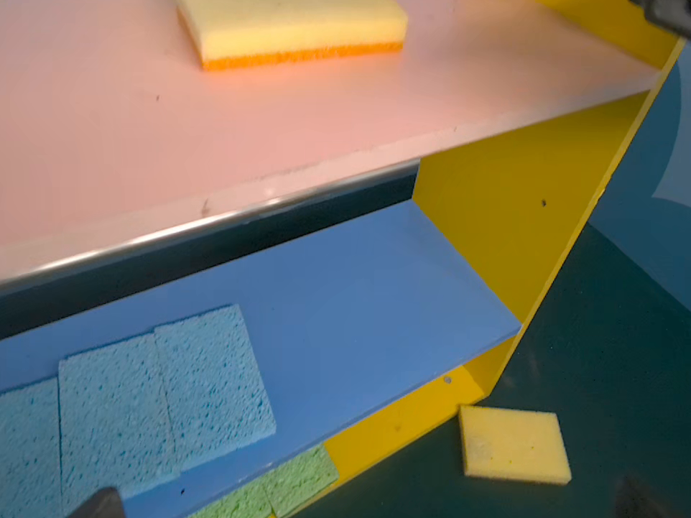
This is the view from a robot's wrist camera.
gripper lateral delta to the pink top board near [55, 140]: 11.8 cm left
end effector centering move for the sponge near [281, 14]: 3.9 cm left; 6.7 cm up
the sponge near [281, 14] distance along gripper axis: 20.5 cm
